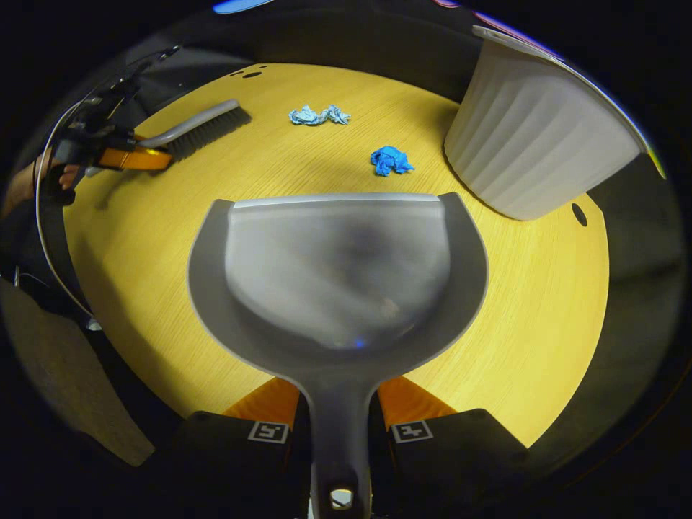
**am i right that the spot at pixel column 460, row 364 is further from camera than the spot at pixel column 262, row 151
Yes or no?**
no

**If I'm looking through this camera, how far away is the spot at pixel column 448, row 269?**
17.1 cm

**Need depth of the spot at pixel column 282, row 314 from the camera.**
15.9 cm

